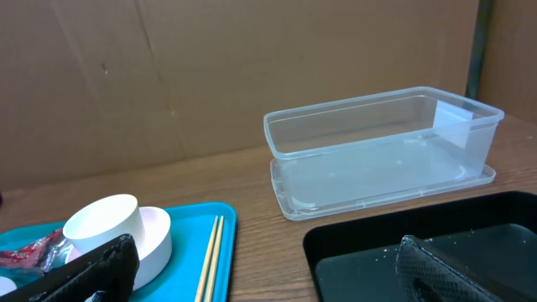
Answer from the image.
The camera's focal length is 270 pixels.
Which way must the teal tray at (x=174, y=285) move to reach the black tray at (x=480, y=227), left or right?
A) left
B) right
B

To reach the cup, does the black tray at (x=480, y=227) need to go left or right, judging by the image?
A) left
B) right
A

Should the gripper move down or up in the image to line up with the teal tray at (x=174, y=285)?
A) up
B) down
B

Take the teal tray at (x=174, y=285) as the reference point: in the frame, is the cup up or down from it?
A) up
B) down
A

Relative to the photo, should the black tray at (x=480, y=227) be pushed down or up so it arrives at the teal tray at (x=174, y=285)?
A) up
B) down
B

